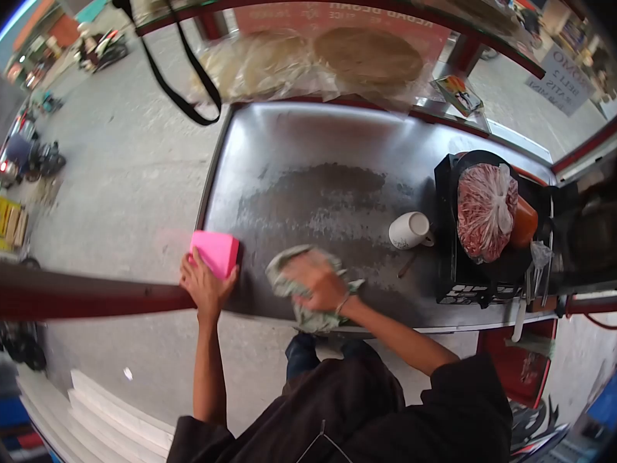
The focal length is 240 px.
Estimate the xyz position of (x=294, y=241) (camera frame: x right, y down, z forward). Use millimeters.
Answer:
(-36, 25, 602)

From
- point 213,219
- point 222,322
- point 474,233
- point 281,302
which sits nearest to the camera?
point 474,233

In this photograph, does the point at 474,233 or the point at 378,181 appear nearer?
the point at 474,233

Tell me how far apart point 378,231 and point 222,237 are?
1.311 ft

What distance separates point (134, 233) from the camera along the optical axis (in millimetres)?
1730

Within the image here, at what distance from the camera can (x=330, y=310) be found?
0.529 m

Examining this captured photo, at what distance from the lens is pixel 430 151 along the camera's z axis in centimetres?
66.5

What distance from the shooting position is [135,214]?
1.795m

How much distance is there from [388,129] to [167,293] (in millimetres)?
748

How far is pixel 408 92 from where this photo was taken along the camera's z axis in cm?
34.7

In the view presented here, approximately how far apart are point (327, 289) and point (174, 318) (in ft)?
4.909

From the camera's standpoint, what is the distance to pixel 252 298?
56.2cm

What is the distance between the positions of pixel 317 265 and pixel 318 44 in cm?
48.5

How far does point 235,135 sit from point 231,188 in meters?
0.200

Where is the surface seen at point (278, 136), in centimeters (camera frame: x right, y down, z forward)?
(-8.8, -28.5, 66.6)

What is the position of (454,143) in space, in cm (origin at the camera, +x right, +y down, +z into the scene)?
(50.5, -30.8, 66.4)

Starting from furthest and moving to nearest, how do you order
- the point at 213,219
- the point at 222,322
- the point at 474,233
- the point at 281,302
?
the point at 222,322
the point at 213,219
the point at 281,302
the point at 474,233

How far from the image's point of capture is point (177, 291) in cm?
45.5

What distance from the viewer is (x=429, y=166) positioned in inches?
25.66

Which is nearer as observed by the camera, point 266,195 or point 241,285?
point 241,285

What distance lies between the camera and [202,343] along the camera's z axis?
0.405m

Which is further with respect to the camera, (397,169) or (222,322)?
(222,322)

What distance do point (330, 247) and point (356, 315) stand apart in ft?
0.610
